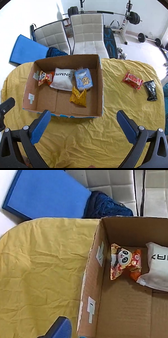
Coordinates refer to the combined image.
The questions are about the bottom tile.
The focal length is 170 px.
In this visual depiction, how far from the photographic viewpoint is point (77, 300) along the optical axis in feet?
1.331

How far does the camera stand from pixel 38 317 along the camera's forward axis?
0.406 m

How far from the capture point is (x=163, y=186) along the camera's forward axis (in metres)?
0.961

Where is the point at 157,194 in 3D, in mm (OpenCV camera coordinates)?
(430, -375, 946)

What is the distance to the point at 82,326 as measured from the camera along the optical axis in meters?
0.280

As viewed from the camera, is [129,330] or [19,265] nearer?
[129,330]

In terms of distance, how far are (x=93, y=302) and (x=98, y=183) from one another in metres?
0.755

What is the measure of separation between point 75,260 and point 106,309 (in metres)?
0.158

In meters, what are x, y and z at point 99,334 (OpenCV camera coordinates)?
(0.027, 0.174, 0.345)

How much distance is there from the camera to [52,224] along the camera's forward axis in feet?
1.849

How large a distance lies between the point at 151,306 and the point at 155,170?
88.0 cm

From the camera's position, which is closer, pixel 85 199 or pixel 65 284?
pixel 65 284

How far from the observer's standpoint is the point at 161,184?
0.953 meters

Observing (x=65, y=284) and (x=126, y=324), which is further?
(x=65, y=284)

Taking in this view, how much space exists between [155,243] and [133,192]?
61.4 cm

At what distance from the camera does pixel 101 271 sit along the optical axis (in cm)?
39.0

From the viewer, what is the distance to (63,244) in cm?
50.2
